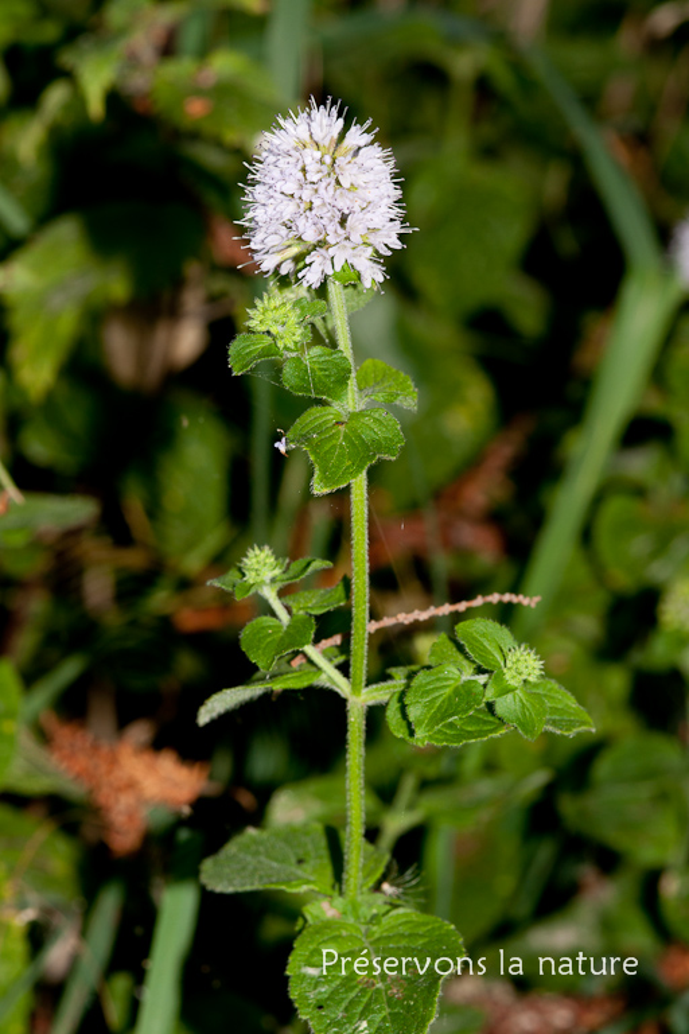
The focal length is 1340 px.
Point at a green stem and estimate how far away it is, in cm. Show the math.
Pixel: (355, 628)
Edge pixels: (334, 283), (355, 891)
Span in pixels = √((355 − 334)² + (891 − 283)²) = 608 px
Actual span ≈ 11.2 cm
Depth = focal length × actual span ÷ span in pixels = 1340 × 11.2 ÷ 608 = 24.7 cm
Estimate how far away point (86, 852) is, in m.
0.384
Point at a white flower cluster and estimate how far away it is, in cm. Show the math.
Pixel: (322, 198)
Edge pixels: (311, 98), (338, 269)
Span in pixels = √((338 − 311)² + (269 − 98)²) = 173 px
Actual span ≈ 3.0 cm
Depth = focal length × actual span ÷ span in pixels = 1340 × 3.0 ÷ 173 = 23.2 cm
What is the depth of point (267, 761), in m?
0.347
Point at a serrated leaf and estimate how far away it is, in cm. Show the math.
Pixel: (272, 862)
Edge pixels: (201, 870), (330, 855)
Span in pixels = √((330 − 201)² + (870 − 855)²) = 130 px
Actual span ≈ 2.6 cm
Depth = focal length × actual span ÷ span in pixels = 1340 × 2.6 ÷ 130 = 26.8 cm
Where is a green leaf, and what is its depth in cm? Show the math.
Pixel: (365, 984)
Edge pixels: (289, 990), (463, 952)
Span in pixels = √((463 − 289)² + (990 − 952)²) = 178 px
Actual span ≈ 3.2 cm
Depth = focal length × actual span ÷ span in pixels = 1340 × 3.2 ÷ 178 = 24.1 cm
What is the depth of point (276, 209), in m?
0.228
